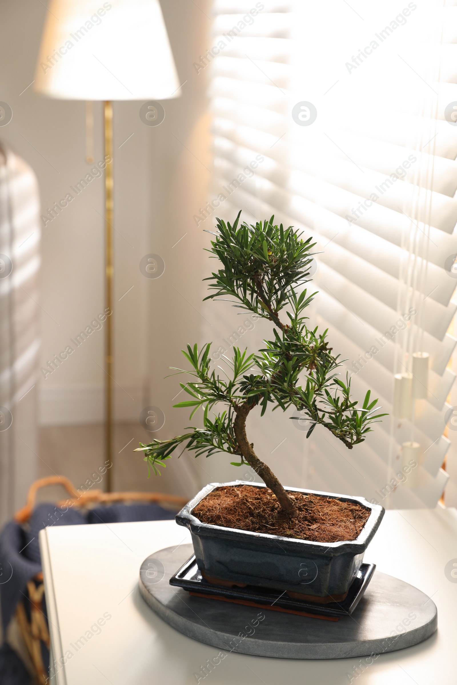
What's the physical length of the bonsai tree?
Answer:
It's 285 millimetres long.
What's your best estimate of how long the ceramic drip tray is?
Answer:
Best guess, 188 millimetres.
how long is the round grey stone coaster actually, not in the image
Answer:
Approximately 281 millimetres.
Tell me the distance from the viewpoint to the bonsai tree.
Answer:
The camera is 1040 millimetres from the bonsai tree.
